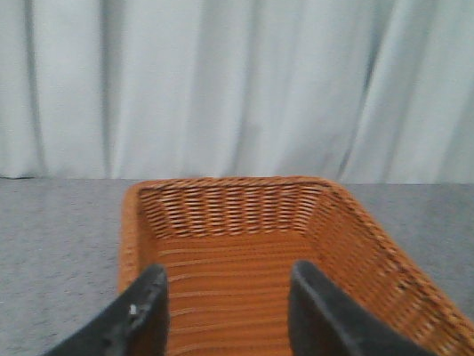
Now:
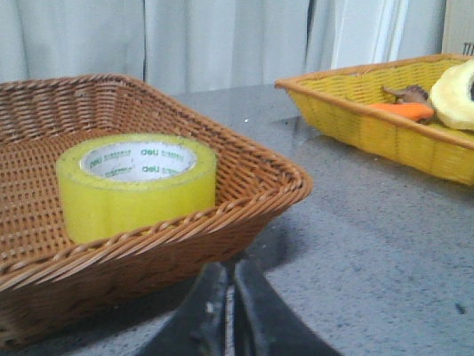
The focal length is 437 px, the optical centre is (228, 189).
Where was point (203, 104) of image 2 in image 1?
[401, 205]
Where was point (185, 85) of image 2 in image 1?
[382, 175]
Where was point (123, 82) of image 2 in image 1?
[329, 189]
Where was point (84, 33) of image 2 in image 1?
[297, 123]
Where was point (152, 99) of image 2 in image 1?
[358, 222]
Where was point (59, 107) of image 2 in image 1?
[262, 205]
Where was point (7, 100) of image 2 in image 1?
[221, 194]
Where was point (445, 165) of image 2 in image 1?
out of view
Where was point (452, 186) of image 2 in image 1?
out of view
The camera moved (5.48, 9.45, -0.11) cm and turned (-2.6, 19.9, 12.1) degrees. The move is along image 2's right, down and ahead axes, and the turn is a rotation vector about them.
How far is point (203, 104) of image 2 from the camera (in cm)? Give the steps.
Same point in image 1: (401, 205)
Lens distortion: small
Without the rotation = (401, 205) rotated by (2.6, -19.9, -12.1) degrees = (240, 166)
Parallax in y = 166 − 104 = 62 px
Pixels from centre = 166 − 189 = -23 px
Depth = (focal length × move down − pixels from centre × move ahead) ÷ parallax = (437 × 9.45 − (-23) × (-0.11)) ÷ 62 = (4129.65 − 2.53) ÷ 62 = 4127.12 ÷ 62 = 66.6 cm
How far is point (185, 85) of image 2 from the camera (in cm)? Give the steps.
Same point in image 1: (382, 175)
Lens distortion: small
Without the rotation = (382, 175) rotated by (2.6, -19.9, -12.1) degrees = (218, 142)
Parallax in y = 142 − 85 = 57 px
Pixels from centre = 142 − 189 = -47 px
Depth = (focal length × move down − pixels from centre × move ahead) ÷ parallax = (437 × 9.45 − (-47) × (-0.11)) ÷ 57 = (4129.65 − 5.17) ÷ 57 = 4124.48 ÷ 57 = 72.4 cm
